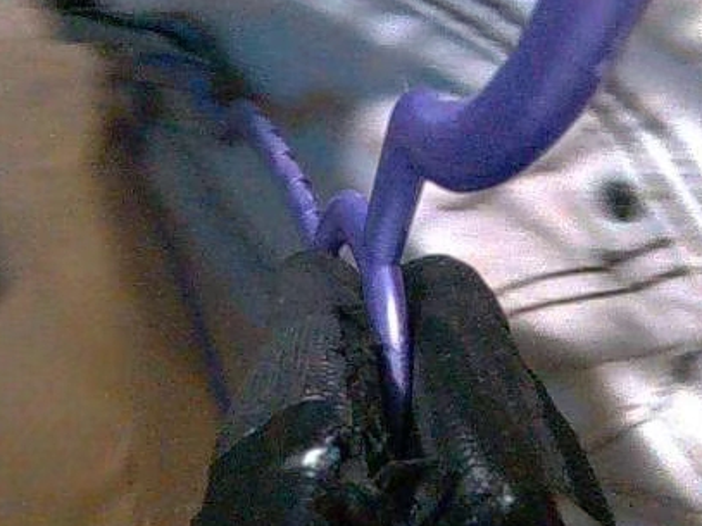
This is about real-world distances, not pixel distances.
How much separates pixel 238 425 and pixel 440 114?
0.036m

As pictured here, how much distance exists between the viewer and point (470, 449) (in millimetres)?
61

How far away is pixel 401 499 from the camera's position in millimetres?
63

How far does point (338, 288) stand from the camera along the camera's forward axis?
3.20 inches

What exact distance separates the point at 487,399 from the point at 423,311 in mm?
13

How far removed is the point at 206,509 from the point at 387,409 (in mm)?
19

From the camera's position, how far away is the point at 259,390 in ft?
0.230

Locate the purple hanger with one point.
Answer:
(532, 73)

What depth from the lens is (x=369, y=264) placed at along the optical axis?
0.264 ft

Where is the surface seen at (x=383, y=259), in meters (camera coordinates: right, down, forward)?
(0.004, -0.001, 0.080)

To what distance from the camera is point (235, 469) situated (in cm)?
6.4

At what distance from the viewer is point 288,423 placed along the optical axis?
63mm

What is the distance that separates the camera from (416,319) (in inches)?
2.93

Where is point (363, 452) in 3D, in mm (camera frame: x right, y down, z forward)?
(1, 17, 63)
